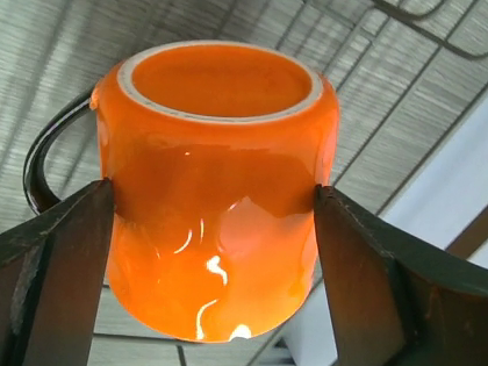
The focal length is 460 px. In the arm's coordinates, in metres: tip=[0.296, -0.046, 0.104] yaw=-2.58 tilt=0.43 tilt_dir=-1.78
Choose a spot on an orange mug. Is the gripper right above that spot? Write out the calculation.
Orange mug: pixel (216, 133)
Spot straight below the gripper: (214, 193)
Error right in the picture ≈ -0.002 m
Error up in the picture ≈ 0.029 m
Picture right, in the arm's axes = (cos(yaw), sin(yaw)) = (cos(-2.58), sin(-2.58)) = (-0.846, -0.533)
Picture up, in the arm's axes = (-sin(yaw), cos(yaw)) = (0.533, -0.846)
Move = error right × picture right + error up × picture up = -0.002 × (-0.846, -0.533) + 0.029 × (0.533, -0.846) = (0.017, -0.023) m
Goal = tip + move = (0.296, -0.046) + (0.017, -0.023) = (0.313, -0.069) m
Distance to move = √(0.017² + (-0.023)²) = 0.029 m
Lined up (within 0.02 m)? 0.029 ≥ 0.02, so no
